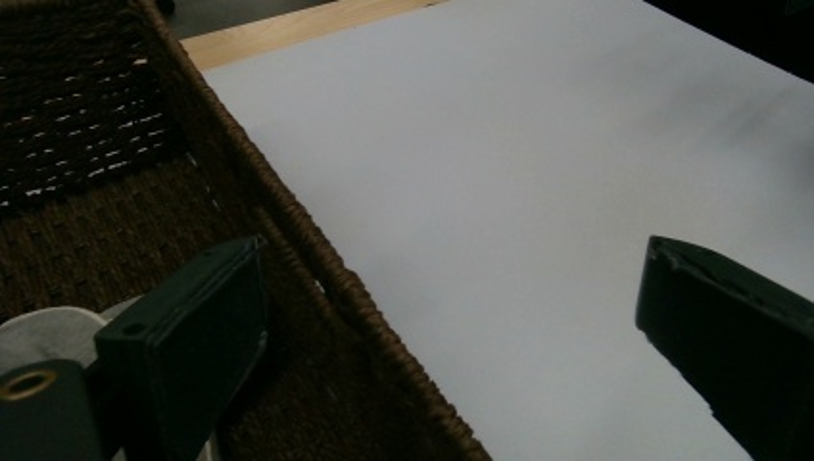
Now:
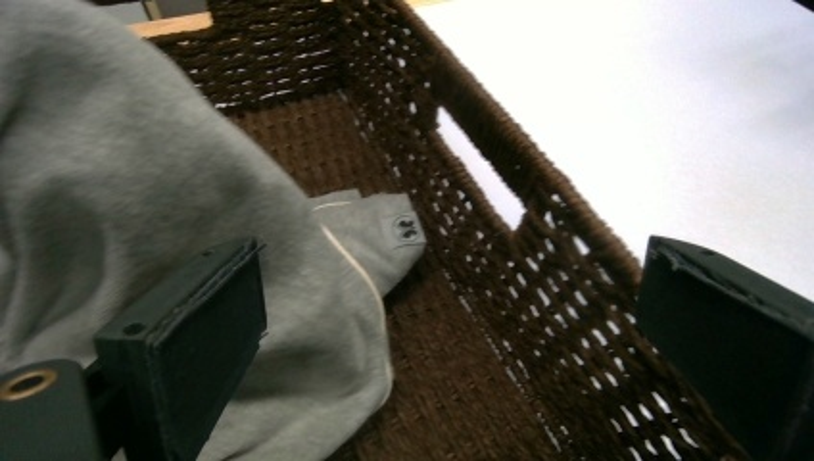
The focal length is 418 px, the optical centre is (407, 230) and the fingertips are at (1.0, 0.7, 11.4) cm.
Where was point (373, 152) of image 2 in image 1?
[225, 223]
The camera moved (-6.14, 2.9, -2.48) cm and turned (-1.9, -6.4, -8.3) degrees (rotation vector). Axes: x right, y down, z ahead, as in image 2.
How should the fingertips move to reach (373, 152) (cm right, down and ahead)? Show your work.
Same point in image 1: (225, 223)
Lens distortion: small
Corrected for the turn = (225, 223) rotated by (1.9, 6.4, 8.3) degrees = (281, 188)
Disparity in x = 281 - 373 = -92 px
Pixels from centre = 281 - 407 = -126 px
Depth = (focal length * move right - pixels from centre * move ahead) / disparity = (418 * (-6.14) - (-126) * (-2.48)) / (-92) = (-2566.52 - 312.48) / (-92) = -2879 / (-92) = 31.3 cm
Right of the camera = (x - centre x) * depth / focal length = (373 - 407) * 31.3 / 418 = -2.5 cm
Down from the camera = (y - centre y) * depth / focal length = (152 - 230) * 31.3 / 418 = -5.8 cm
From the fingertips = (right, down, depth) - fingertips = (-2.5, -5.8, 31.3) - (1.0, 0.7, 11.4) = (-3.5, -6.5, 19.9) cm
Between the fingers? no
